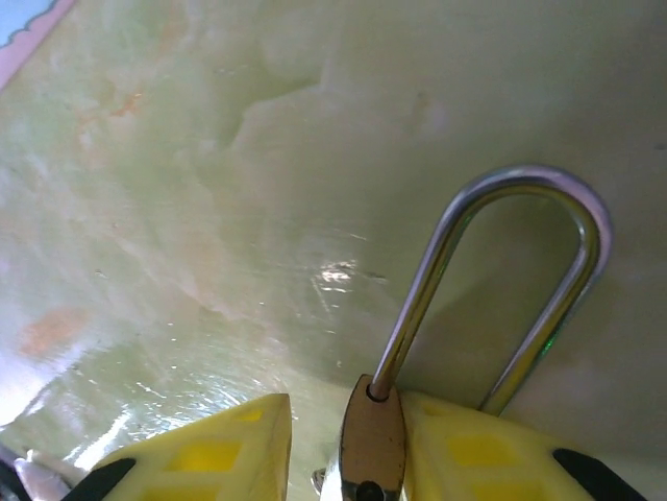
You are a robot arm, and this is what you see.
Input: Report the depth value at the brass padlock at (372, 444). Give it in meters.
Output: Roughly 0.080m.
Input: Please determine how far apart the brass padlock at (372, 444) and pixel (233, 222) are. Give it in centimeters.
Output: Roughly 5.7cm.
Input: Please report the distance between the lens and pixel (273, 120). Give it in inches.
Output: Roughly 3.2in.
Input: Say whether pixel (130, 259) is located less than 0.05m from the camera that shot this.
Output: Nope.
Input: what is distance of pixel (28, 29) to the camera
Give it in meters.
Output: Roughly 0.107m.
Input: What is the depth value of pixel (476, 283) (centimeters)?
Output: Roughly 7.2cm.
